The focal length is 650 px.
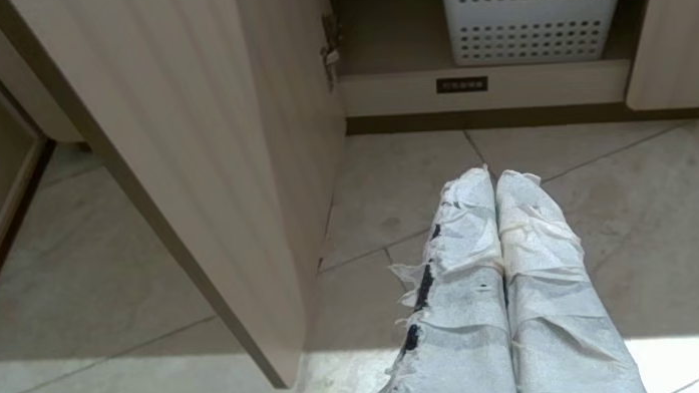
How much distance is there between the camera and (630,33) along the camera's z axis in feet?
2.861

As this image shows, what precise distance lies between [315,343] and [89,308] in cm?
31.3

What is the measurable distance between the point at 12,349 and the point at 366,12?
690mm

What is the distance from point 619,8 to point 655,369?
19.65 inches

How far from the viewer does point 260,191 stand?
631mm

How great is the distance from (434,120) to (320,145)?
22.9cm

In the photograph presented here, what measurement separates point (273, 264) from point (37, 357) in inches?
15.57

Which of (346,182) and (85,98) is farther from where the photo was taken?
(346,182)

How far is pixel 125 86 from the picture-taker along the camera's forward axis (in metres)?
0.416

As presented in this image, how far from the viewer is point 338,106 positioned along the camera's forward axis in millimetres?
904

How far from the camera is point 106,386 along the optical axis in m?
0.822

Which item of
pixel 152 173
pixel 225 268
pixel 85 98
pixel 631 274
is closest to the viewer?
pixel 85 98

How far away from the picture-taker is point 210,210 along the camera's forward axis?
52.8 cm

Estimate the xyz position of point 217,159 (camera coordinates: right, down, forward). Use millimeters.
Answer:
(-104, -28, 540)

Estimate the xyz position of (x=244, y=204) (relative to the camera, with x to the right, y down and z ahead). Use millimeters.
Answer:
(-92, 8, 595)

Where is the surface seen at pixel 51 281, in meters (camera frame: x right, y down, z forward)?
(-0.403, 0.118, 0.937)

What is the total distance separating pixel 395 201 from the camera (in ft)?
3.014

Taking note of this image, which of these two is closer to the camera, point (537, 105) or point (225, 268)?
point (225, 268)

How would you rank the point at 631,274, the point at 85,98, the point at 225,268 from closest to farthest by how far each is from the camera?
the point at 85,98 < the point at 225,268 < the point at 631,274

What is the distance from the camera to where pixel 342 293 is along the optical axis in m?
0.842

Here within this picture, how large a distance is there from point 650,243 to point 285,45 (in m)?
0.513

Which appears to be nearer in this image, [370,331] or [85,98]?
[85,98]

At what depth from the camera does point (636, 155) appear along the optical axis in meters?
0.887
